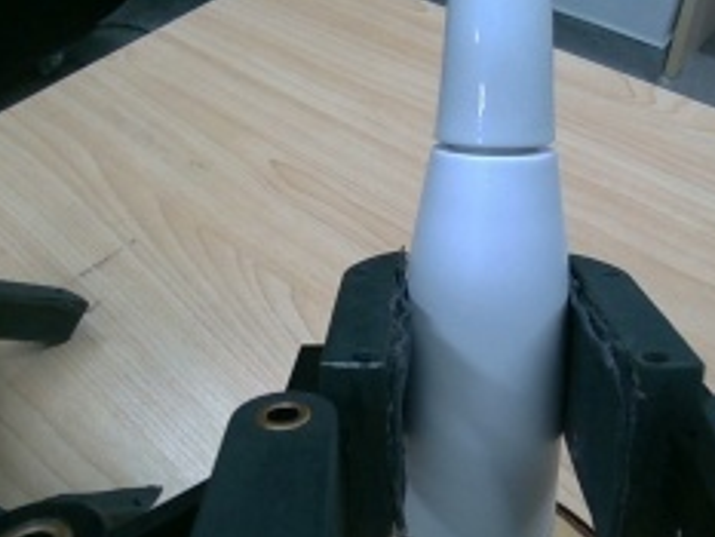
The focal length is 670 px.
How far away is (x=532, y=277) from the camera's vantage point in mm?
85

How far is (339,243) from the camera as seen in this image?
314mm

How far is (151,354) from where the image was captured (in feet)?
0.94

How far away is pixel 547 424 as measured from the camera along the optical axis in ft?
0.30

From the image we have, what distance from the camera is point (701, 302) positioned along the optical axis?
272 mm

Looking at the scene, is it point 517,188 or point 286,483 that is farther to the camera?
point 517,188

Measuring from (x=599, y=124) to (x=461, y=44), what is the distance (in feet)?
0.98

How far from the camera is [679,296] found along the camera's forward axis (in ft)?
0.90

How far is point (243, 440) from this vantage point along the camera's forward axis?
0.07 m

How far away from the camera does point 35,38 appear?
1329 millimetres

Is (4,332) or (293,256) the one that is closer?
(4,332)

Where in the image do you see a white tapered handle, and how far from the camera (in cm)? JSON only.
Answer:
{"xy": [489, 207], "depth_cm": 8.3}

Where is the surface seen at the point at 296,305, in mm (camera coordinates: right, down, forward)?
(-26, 16, 294)

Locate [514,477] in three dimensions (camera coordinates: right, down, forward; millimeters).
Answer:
(22, 29, 91)

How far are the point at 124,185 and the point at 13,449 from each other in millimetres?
143

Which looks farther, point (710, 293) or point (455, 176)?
point (710, 293)

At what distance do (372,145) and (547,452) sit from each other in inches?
11.01

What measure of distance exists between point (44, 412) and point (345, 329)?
0.760 feet
